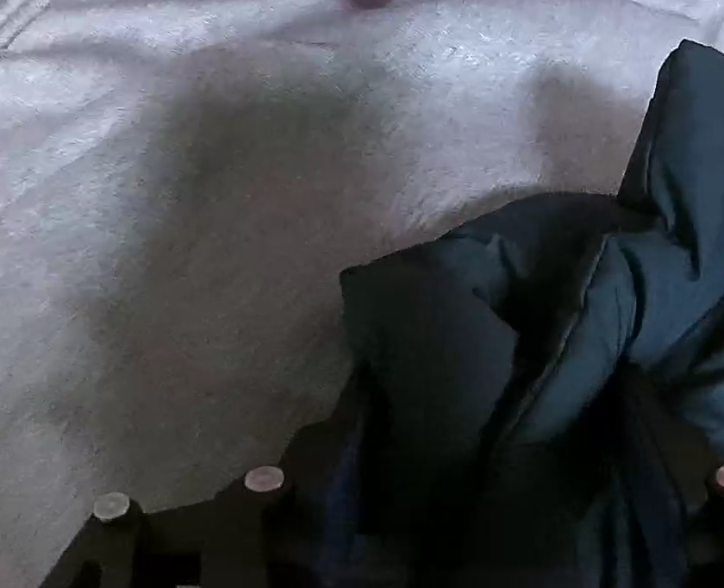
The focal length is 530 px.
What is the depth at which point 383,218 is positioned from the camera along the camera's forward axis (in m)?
0.165

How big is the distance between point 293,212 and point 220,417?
66mm

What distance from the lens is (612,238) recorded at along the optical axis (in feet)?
0.346

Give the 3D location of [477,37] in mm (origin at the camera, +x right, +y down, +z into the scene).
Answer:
(43, -102, 188)

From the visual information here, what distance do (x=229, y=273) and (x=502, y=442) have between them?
0.310 feet

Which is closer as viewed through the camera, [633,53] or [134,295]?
[134,295]

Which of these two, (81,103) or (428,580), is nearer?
(428,580)

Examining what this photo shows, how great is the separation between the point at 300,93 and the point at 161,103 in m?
0.051

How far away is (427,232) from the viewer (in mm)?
164

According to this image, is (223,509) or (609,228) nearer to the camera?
(223,509)

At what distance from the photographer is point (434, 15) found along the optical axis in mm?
186

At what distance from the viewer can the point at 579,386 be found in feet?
0.322

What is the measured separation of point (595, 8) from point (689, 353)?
18.6 centimetres

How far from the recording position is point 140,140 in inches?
6.48

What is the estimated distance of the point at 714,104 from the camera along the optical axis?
108 millimetres

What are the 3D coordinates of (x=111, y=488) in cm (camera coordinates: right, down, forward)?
(-7.4, 5.6, 13.3)

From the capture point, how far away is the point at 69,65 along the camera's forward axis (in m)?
0.189

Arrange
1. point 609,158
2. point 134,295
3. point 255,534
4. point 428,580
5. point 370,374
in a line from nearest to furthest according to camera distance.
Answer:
point 255,534 → point 428,580 → point 370,374 → point 134,295 → point 609,158

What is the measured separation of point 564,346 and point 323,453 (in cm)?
5.2

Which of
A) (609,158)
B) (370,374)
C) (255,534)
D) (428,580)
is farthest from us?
(609,158)

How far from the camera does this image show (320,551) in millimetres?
73

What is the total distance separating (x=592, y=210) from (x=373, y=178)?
7.1 cm

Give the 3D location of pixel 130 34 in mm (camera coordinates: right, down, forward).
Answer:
(-109, -107, 197)
